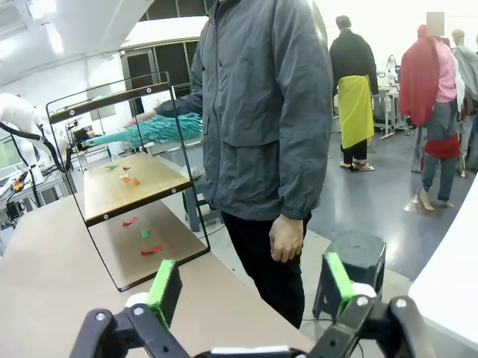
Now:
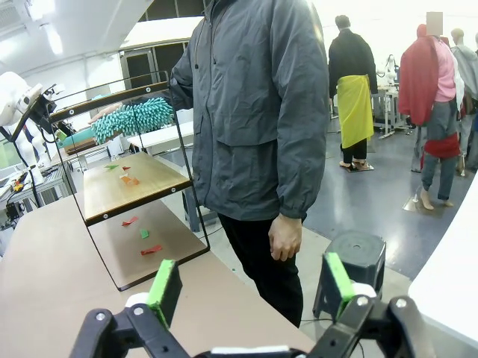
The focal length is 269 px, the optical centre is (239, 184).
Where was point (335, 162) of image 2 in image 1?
[336, 163]
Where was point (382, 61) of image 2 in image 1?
[383, 61]
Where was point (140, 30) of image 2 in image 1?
[141, 30]
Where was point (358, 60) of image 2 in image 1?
[358, 61]
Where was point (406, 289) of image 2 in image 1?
[406, 289]
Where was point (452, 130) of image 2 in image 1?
[453, 131]
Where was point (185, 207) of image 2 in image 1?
[185, 207]
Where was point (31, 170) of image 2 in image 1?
[31, 169]
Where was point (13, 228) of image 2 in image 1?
[13, 227]
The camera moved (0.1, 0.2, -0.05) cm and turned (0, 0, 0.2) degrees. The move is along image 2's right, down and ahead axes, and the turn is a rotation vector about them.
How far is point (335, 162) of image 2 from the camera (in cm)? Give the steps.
Same point in image 1: (336, 163)
Lens distortion: too large to triangulate
Estimated depth ≈ 327.2 cm
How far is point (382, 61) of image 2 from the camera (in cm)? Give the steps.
Same point in image 1: (383, 61)
Lens distortion: too large to triangulate
Estimated depth ≈ 422.4 cm
